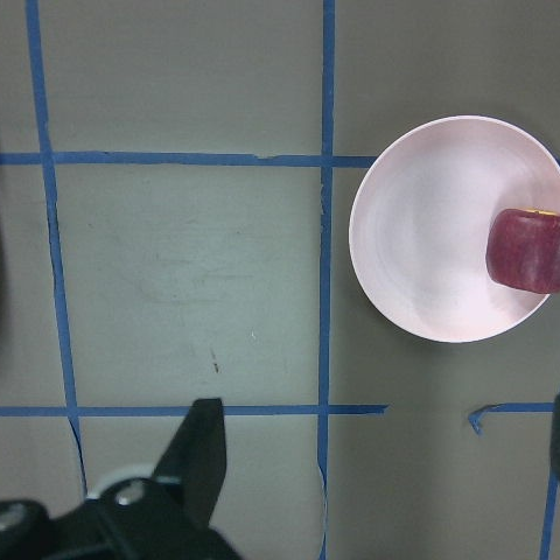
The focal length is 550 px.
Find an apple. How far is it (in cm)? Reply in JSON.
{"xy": [537, 245], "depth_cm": 42.8}
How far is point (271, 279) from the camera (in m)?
0.496
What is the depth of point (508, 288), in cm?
50.2
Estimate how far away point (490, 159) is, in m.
0.476
